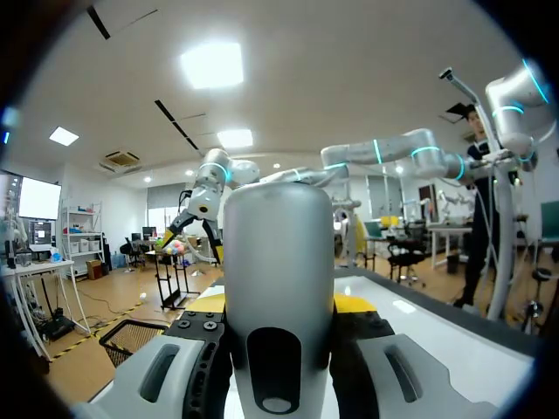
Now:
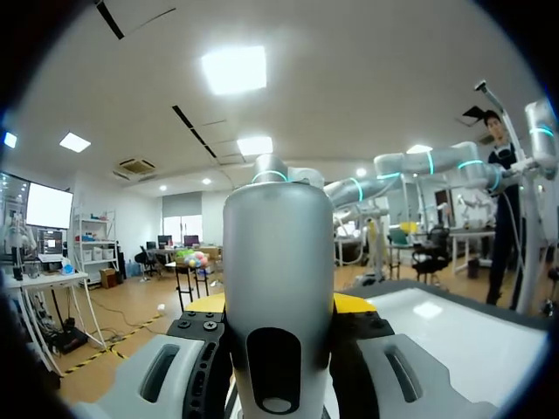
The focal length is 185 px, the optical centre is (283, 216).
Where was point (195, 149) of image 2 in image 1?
[177, 142]
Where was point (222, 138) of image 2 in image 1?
[203, 130]
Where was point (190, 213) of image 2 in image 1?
[174, 204]
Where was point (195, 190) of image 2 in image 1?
[178, 182]
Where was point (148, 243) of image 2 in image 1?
[133, 235]
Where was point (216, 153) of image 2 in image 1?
[197, 145]
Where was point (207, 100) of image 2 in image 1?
[187, 95]
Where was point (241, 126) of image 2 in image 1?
[221, 119]
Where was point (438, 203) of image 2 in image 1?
[420, 199]
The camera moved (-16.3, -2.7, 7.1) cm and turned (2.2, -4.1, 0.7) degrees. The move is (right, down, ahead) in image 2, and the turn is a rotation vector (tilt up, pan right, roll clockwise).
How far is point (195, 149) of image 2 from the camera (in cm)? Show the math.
Match in image 1: (177, 142)
Lens distortion: too large to triangulate
Estimated depth ~ 296.4 cm
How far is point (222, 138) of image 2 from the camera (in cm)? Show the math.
Match in image 1: (203, 130)
Lens distortion: too large to triangulate
Estimated depth ~ 277.3 cm
